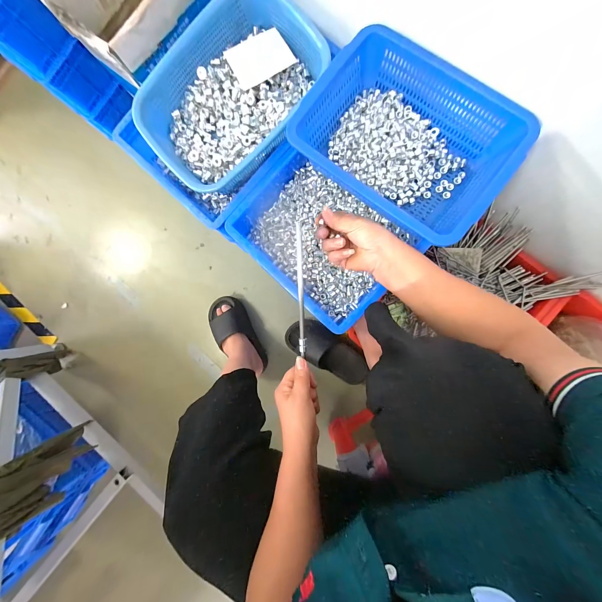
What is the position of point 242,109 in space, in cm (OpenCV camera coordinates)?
(-11.4, -37.1, 49.2)

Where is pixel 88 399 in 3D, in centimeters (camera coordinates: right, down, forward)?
(-72.6, 33.6, 86.8)

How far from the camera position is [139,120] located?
47.4 cm

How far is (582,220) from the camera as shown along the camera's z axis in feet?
1.482

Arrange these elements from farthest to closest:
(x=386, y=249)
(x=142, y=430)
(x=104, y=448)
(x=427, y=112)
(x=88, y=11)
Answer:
1. (x=142, y=430)
2. (x=104, y=448)
3. (x=88, y=11)
4. (x=427, y=112)
5. (x=386, y=249)

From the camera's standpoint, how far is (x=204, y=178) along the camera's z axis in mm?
506

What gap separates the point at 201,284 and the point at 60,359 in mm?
545

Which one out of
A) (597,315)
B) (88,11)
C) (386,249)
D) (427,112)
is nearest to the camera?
(386,249)

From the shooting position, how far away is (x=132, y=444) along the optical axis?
0.823m

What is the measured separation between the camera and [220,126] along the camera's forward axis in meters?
0.510

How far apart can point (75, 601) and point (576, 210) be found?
1.840m

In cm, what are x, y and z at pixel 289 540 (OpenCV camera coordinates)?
(-1.4, 27.9, 29.6)

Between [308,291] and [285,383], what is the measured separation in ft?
0.657

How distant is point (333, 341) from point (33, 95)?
1342 mm

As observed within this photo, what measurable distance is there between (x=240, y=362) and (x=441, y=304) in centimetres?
46.9

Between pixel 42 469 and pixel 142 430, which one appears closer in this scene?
pixel 42 469

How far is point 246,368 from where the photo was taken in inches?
24.92

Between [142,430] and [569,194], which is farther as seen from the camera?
[142,430]

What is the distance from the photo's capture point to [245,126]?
48.9cm

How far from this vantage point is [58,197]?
2.933 feet

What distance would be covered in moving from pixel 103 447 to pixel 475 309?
0.925m

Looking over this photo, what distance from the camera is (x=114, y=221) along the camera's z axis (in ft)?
2.834

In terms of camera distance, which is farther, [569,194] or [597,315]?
[597,315]
